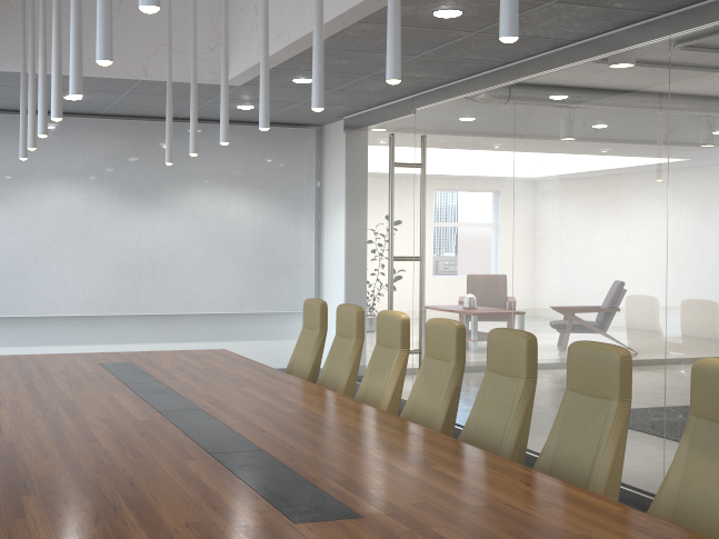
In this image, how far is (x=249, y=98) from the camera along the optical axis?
10.9 meters

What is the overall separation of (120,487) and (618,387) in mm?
2358

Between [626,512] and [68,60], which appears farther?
[68,60]

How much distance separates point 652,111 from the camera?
7209mm

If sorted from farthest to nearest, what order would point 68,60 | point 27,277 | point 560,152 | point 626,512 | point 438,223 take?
point 27,277, point 438,223, point 68,60, point 560,152, point 626,512

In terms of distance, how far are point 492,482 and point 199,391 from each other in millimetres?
2854

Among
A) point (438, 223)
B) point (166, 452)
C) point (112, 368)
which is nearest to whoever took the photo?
point (166, 452)

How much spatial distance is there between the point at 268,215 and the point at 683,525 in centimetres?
932

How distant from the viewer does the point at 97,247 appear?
39.9 ft

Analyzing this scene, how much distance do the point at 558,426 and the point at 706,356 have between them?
2106mm

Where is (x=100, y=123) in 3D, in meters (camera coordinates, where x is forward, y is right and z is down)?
(12.13, -3.24, -1.82)

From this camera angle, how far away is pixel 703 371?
170 inches

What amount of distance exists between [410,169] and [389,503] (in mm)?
7360

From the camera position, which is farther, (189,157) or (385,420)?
(189,157)

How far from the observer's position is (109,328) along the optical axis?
1244cm

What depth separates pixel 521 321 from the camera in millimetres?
8789

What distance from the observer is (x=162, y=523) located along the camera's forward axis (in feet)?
11.2

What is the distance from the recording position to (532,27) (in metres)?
7.42

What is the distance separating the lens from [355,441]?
16.2ft

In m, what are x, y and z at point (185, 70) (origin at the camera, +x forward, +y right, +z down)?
(9.52, -1.70, -1.94)

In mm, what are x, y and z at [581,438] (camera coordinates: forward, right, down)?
(4898, 1077, 822)

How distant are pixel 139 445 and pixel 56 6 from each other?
2812mm
